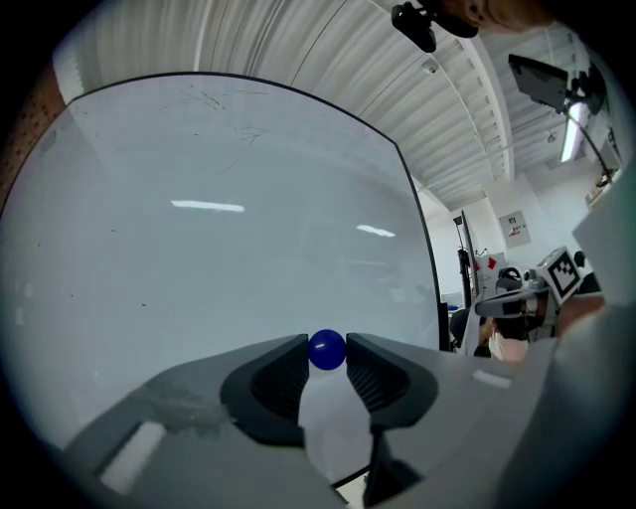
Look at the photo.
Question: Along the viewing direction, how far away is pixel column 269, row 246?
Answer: about 0.159 metres

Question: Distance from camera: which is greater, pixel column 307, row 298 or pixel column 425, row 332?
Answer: pixel column 425, row 332

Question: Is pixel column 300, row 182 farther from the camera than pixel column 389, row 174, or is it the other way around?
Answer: pixel column 389, row 174

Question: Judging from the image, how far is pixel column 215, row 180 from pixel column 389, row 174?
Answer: about 0.382 metres

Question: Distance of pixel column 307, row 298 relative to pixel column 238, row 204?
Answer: about 0.133 metres

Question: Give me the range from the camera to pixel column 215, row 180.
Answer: about 0.145 metres

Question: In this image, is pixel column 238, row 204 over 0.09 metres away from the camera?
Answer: yes

